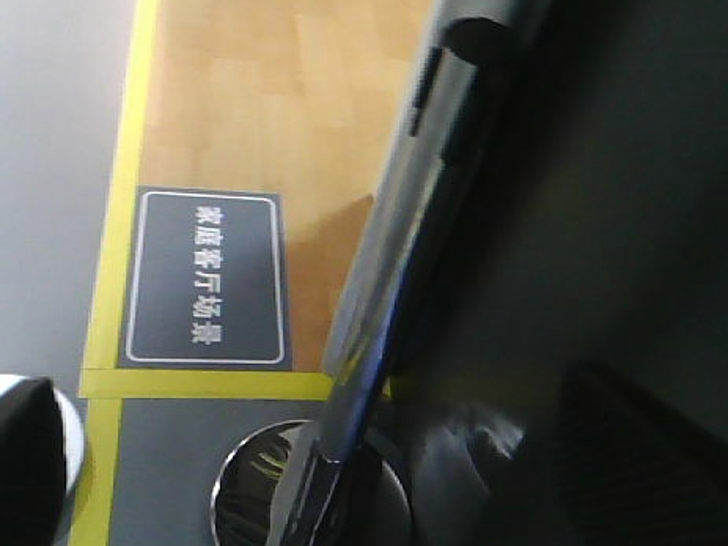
does the spot at pixel (411,460) exceed 0.53 metres in distance from the camera
Yes.
Find the depth of the spot at pixel (285,254). In m, please.
Roughly 1.58 metres.
the spot at pixel (77,268) further from lens than the spot at pixel (255,110)
No.
What's the 3D distance the spot at pixel (408,222) to the spot at pixel (77,268), in m?
Roughly 0.94 metres.
Depth estimate for the spot at pixel (134,175), please. In m, please.
Roughly 1.65 metres.
